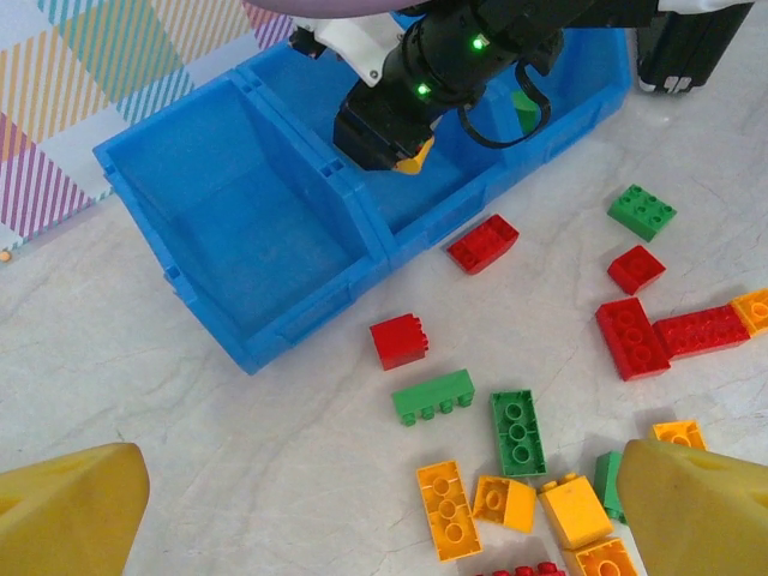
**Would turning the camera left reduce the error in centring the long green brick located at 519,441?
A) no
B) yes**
A

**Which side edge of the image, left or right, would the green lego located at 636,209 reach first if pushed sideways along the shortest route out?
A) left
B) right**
B

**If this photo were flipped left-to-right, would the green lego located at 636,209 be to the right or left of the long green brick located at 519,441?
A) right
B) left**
B

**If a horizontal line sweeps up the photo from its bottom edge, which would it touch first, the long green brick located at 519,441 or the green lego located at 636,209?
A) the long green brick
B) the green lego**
A

